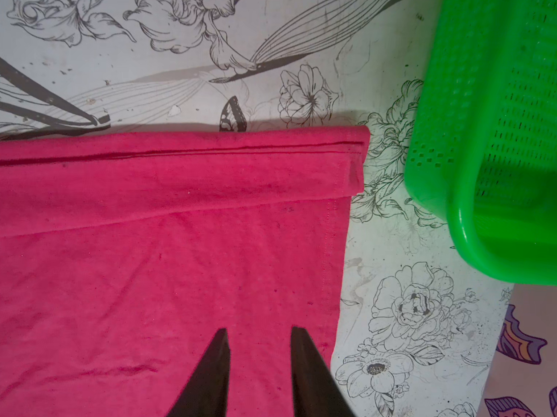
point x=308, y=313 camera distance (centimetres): 26.3
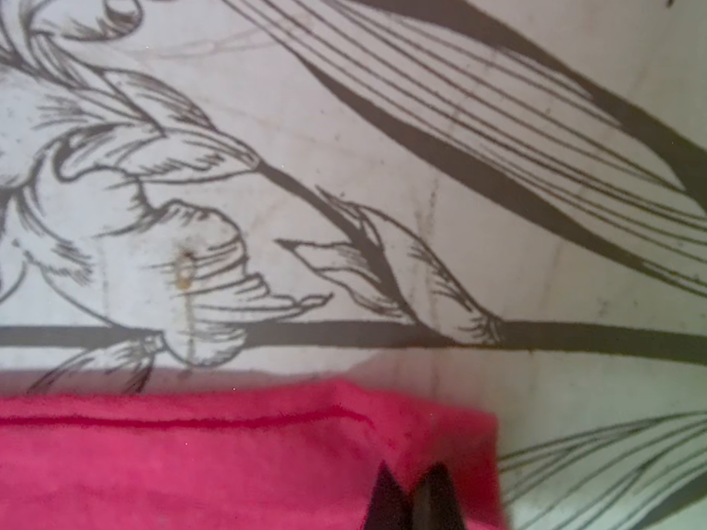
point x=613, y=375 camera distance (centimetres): 9.4
